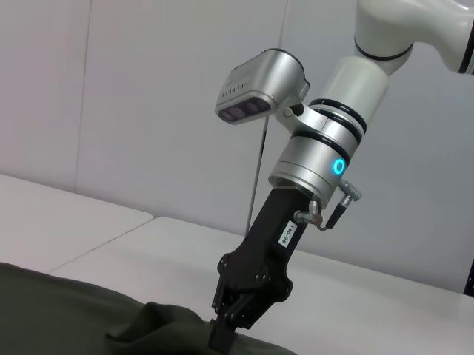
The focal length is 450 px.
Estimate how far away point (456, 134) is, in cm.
73.0
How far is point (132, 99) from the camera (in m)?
0.873
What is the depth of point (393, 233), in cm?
78.4
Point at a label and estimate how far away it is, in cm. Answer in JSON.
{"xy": [286, 234], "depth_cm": 40.4}
